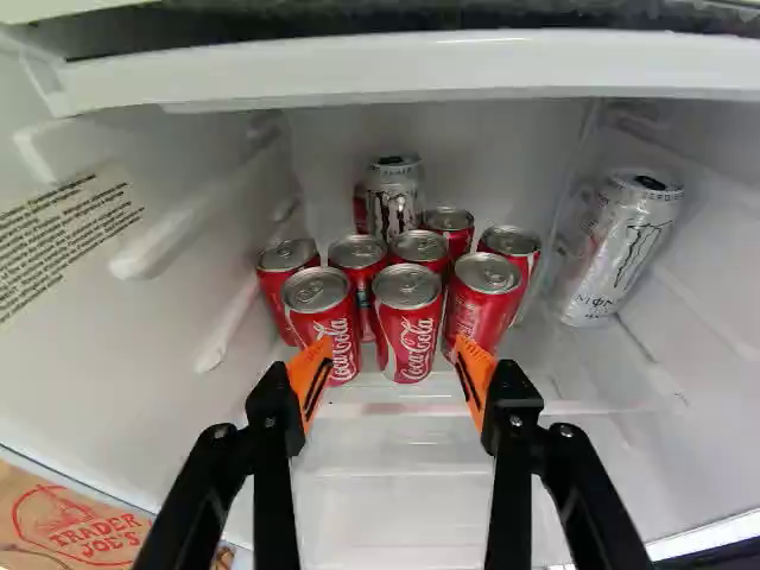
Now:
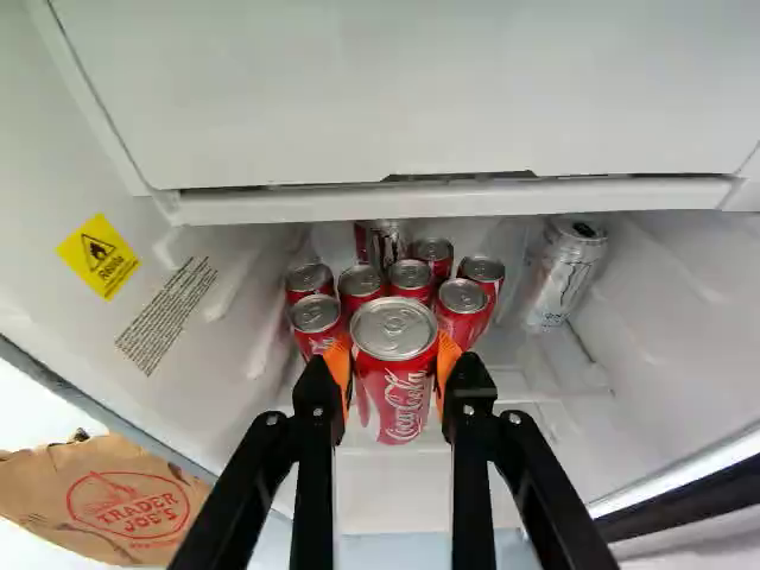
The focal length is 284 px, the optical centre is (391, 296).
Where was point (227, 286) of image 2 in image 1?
[156, 232]
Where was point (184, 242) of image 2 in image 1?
[77, 144]
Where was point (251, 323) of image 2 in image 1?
[204, 301]
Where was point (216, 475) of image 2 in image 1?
[138, 507]
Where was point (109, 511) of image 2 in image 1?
[63, 531]
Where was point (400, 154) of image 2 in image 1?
out of view
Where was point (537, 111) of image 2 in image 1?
out of view
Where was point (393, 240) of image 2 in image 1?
[399, 208]
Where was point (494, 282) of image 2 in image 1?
[527, 256]
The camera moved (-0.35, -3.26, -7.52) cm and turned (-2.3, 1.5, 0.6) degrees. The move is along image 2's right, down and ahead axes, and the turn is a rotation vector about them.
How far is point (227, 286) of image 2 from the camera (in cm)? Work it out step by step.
Match in image 1: (156, 232)
Lens distortion: small
Corrected for the turn = (156, 232) rotated by (2.3, -1.5, -0.6) degrees = (140, 221)
Parallax in x = 140 - 227 = -87 px
Pixels from centre = 140 - 391 = -251 px
Depth = (focal length * move right - pixels from centre * move ahead) / parallax = (284 * (-0.35) - (-251) * (-7.52)) / (-87) = (-99.4 - 1887.52) / (-87) = -1986.92 / (-87) = 22.8 cm
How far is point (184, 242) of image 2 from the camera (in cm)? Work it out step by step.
Match in image 1: (77, 144)
Lens distortion: too large to triangulate
Estimated depth: about 18.8 cm
